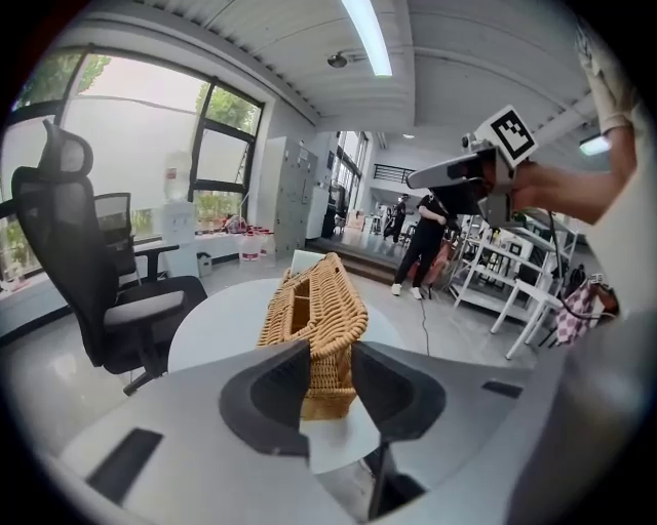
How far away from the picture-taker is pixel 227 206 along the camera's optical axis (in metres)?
2.11

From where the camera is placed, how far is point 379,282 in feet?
7.87

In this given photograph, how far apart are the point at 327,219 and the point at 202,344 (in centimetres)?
365.8

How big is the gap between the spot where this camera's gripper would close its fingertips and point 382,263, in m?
2.73

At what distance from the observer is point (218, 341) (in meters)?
0.25

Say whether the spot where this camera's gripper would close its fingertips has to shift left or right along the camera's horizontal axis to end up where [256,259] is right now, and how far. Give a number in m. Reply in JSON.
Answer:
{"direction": "left", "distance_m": 0.987}

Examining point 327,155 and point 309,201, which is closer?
point 309,201

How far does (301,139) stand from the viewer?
2.51m

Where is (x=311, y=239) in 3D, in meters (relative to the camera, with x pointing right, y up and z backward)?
(-0.399, 0.520, -3.208)

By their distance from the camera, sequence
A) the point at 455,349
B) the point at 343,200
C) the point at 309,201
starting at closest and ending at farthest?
the point at 455,349, the point at 309,201, the point at 343,200

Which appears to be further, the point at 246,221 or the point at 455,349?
the point at 246,221

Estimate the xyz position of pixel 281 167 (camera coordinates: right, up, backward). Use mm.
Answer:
(-682, 1353, -1911)

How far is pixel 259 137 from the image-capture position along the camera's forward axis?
1.94 m

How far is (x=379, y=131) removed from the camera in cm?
231.0

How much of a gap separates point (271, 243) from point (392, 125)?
9.518 feet

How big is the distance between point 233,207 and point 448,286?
3988mm

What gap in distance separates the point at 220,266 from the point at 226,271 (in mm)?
195

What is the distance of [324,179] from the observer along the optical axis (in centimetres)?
367.1

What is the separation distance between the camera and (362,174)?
16.907ft

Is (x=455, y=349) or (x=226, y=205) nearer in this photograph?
(x=455, y=349)

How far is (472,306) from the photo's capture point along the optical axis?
2.09 metres

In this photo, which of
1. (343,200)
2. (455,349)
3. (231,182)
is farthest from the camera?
(343,200)

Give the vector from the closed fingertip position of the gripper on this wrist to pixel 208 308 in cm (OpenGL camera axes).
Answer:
(-29.9, -5.2, -19.9)

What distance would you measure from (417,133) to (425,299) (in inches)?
111.54

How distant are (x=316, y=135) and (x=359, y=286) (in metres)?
3.29

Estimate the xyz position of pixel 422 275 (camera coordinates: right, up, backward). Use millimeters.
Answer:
(1294, -158, -2002)

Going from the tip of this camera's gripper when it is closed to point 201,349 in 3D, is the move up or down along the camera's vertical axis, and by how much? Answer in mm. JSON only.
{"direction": "down", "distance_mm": 107}
